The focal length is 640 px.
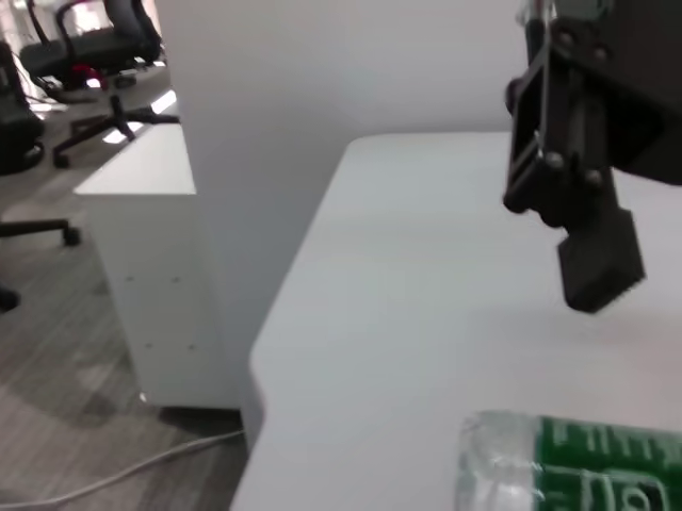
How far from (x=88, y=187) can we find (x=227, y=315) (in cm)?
49.7

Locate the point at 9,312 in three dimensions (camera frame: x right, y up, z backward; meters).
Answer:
(-1.036, -0.170, -1.993)

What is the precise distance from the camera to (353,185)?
0.585 m

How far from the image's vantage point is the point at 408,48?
646mm

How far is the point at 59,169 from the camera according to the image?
2.950 meters

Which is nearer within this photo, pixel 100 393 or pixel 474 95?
pixel 474 95

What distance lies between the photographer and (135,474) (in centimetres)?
139.8

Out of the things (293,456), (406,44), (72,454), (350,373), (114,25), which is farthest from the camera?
(114,25)

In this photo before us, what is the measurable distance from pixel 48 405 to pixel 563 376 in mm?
1560

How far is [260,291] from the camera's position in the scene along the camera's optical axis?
84.4 centimetres

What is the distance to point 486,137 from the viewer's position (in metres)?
0.664

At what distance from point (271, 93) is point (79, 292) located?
1.598m

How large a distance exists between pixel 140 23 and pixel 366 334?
2.622m

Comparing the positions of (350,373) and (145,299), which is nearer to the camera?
(350,373)

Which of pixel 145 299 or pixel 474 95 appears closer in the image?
pixel 474 95

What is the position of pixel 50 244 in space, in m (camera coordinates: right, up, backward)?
(-1.082, 0.046, -2.368)

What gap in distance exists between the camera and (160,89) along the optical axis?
3434 millimetres

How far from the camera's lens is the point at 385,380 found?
0.353 m

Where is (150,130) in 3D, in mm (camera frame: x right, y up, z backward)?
(-446, 286, -1467)

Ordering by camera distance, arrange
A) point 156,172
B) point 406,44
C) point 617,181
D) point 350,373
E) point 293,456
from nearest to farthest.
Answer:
point 293,456, point 350,373, point 617,181, point 406,44, point 156,172

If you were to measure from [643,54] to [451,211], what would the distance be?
0.302 meters

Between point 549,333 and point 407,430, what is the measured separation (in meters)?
0.114

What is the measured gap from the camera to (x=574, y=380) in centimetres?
34.3
